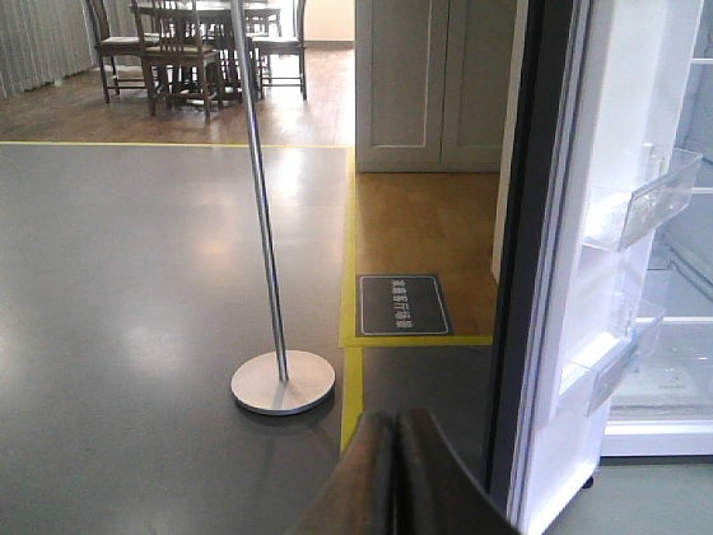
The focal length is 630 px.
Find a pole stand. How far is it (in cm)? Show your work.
Location: (259, 389)
Edges: (232, 382), (334, 382)
Span in pixels = 334 - 232 = 102 px
Real span: about 26.8 cm
Depth = focal length * real span / span in pixels = 630 * 26.8 / 102 = 165.5 cm
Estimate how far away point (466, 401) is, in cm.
164.7
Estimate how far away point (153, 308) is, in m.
2.110
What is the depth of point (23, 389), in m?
1.699
